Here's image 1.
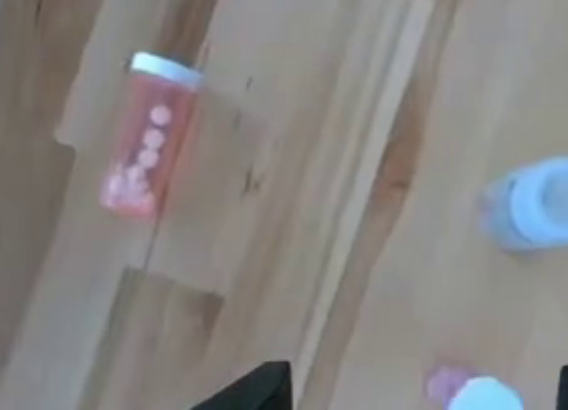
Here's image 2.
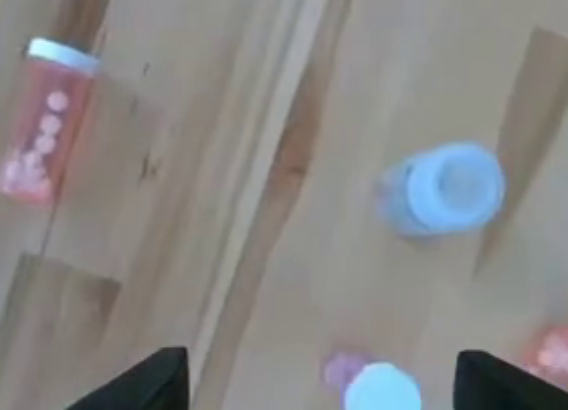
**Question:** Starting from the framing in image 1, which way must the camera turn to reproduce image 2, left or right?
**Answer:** right

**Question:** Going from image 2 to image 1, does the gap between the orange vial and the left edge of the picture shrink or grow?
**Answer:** grow

